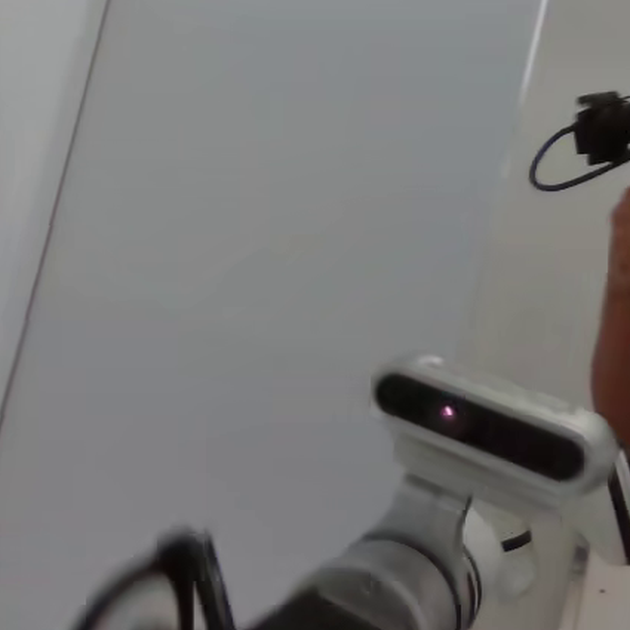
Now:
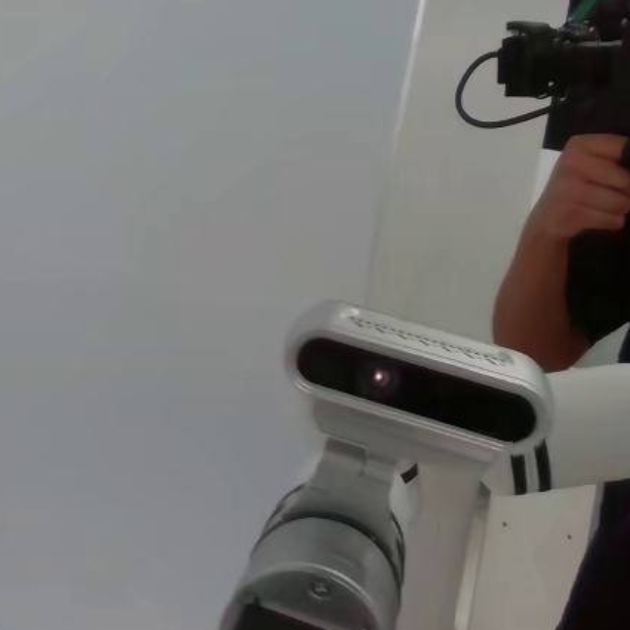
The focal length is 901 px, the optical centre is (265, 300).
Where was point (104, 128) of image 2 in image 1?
[218, 178]
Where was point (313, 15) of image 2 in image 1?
[424, 73]
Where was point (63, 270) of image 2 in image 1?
[173, 312]
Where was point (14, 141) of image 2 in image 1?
[133, 189]
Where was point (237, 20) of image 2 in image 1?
[350, 77]
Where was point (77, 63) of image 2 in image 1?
[196, 116]
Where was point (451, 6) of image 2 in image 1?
[557, 61]
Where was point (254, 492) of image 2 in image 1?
[350, 539]
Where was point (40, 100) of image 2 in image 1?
[160, 150]
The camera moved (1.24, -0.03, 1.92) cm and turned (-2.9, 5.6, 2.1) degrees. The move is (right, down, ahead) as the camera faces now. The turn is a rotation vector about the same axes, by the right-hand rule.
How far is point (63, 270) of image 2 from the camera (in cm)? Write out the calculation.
In image 1: (173, 312)
Lens distortion: small
Corrected for the turn = (173, 312) rotated by (2.9, -5.6, -2.1) degrees = (82, 271)
Shift in x = 82 - 63 = 19 px
Pixels from centre = 82 - 265 = -183 px
Depth = (focal length * move right - pixels from centre * move ahead) / shift = (901 * 1.24 - (-183) * 1.92) / 19 = (1117.24 - (-351.36)) / 19 = 1468.6 / 19 = 77.3 cm
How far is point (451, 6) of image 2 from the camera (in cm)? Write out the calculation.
In image 1: (557, 61)
Lens distortion: small
Corrected for the turn = (557, 61) rotated by (2.9, -5.6, -2.1) degrees = (456, 9)
Shift in x = 456 - 451 = 5 px, too small to triangulate
Depth ≈ 180.3 cm
